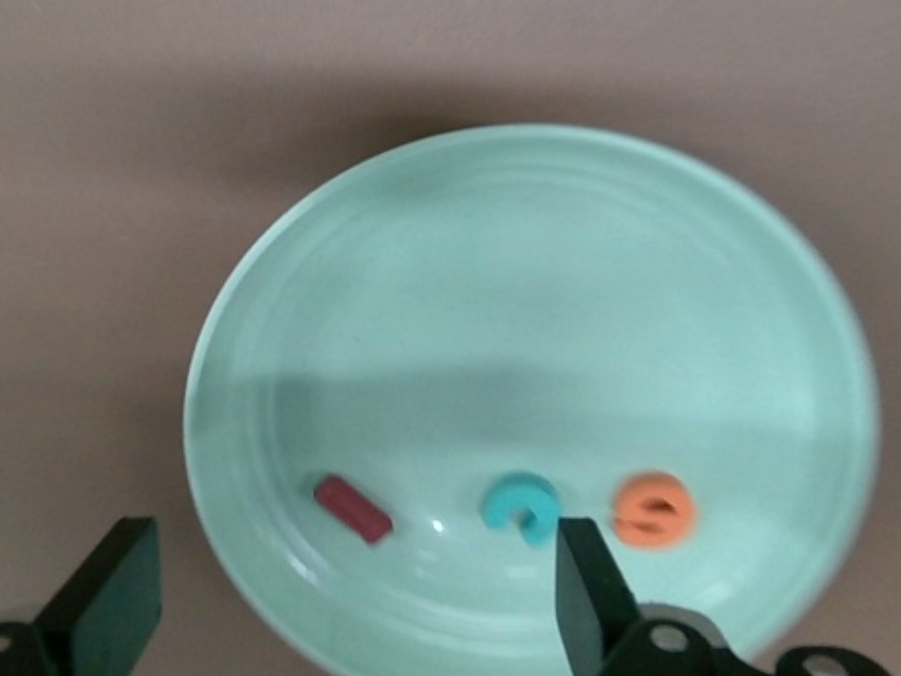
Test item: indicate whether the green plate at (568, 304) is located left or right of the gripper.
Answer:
right
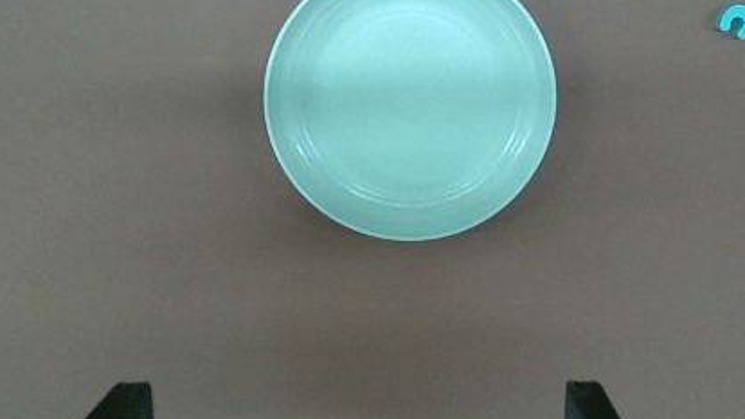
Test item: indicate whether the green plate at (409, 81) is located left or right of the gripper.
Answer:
right
